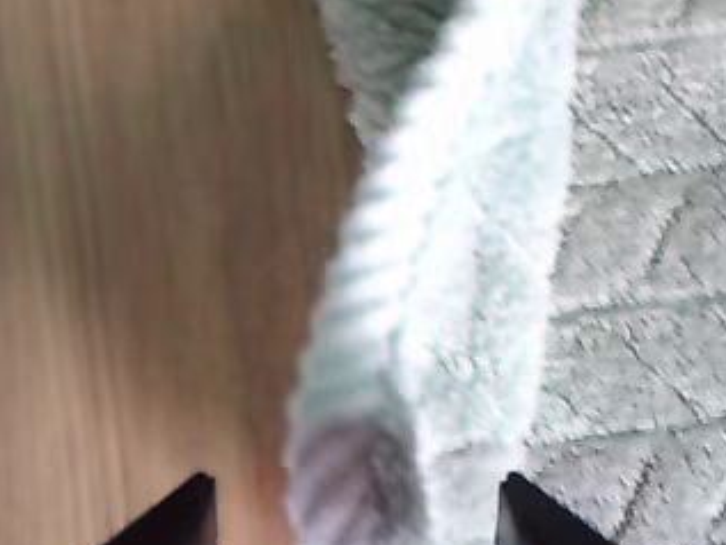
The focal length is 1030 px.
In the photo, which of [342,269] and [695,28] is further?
[695,28]

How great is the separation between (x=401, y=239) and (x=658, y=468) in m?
0.07

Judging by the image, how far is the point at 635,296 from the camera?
0.574ft

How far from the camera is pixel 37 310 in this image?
16.6 cm

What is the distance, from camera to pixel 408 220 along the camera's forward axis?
13.8 cm

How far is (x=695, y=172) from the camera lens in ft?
0.57

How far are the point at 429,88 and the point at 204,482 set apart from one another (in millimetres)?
60

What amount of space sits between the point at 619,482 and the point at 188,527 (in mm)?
88

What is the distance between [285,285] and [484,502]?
0.157 feet

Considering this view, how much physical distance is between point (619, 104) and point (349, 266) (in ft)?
0.20

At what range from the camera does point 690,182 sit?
0.17 meters

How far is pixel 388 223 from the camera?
0.444 ft

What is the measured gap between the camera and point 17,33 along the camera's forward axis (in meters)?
0.17

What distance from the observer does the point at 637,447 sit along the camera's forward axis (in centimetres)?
17.5

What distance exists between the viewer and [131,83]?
16.9cm

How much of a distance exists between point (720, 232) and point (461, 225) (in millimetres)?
51

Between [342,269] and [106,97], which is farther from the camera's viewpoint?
[106,97]

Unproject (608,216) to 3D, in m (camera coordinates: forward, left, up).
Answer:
(0.173, -0.041, 0.009)

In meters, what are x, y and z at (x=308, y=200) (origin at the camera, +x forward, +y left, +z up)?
(0.171, 0.009, 0.012)

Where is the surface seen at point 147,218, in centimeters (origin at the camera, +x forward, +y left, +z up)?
(16.8, 3.5, 0.9)

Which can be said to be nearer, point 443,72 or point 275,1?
point 443,72
